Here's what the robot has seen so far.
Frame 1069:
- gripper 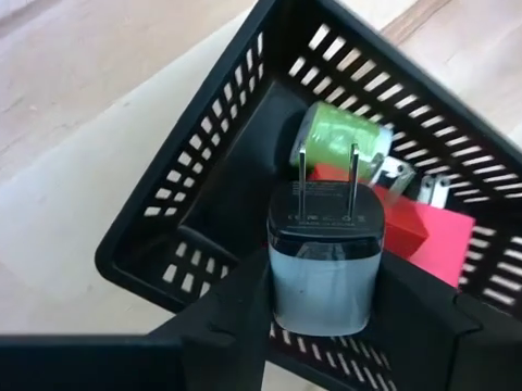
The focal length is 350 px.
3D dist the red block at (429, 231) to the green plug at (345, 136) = 53 millimeters
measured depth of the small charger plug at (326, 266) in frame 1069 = 84 millimeters
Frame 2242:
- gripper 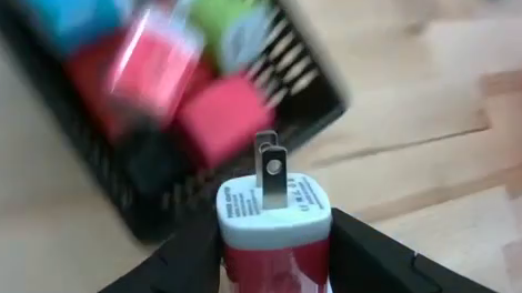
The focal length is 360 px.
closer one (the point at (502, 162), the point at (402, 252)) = The point at (402, 252)
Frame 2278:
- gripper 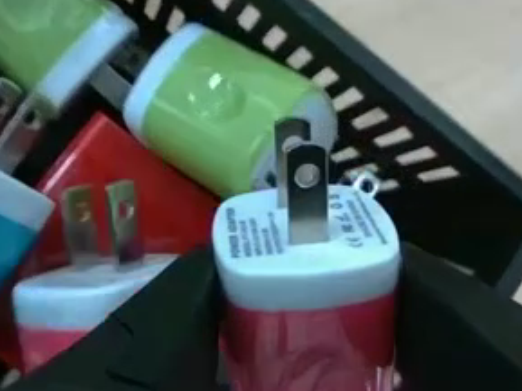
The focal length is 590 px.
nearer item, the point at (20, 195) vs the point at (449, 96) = The point at (20, 195)
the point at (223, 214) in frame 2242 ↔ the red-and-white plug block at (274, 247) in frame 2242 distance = 15 millimeters
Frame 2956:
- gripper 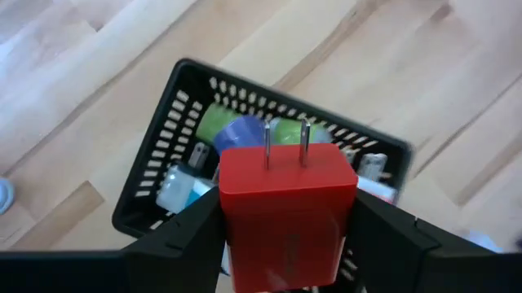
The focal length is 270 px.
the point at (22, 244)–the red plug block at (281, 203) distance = 242 millimeters
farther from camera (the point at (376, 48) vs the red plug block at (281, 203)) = The point at (376, 48)
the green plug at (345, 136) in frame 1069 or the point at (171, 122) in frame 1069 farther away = The point at (171, 122) in frame 1069
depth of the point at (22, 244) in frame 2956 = 208 millimeters
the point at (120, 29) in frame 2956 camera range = 216 millimeters
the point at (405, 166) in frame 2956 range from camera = 157 millimeters
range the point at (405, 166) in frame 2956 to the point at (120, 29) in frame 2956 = 237 millimeters
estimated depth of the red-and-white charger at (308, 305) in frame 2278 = 89 millimeters
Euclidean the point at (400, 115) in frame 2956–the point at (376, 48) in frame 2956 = 58 millimeters
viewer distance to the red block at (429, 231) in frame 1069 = 141 millimeters
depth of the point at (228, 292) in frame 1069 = 74 millimeters
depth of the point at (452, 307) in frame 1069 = 64 millimeters
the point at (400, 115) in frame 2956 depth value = 214 millimeters
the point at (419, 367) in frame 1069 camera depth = 70 millimeters
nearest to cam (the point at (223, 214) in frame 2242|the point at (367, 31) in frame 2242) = The point at (223, 214) in frame 2242
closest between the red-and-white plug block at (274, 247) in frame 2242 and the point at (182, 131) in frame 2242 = The red-and-white plug block at (274, 247) in frame 2242
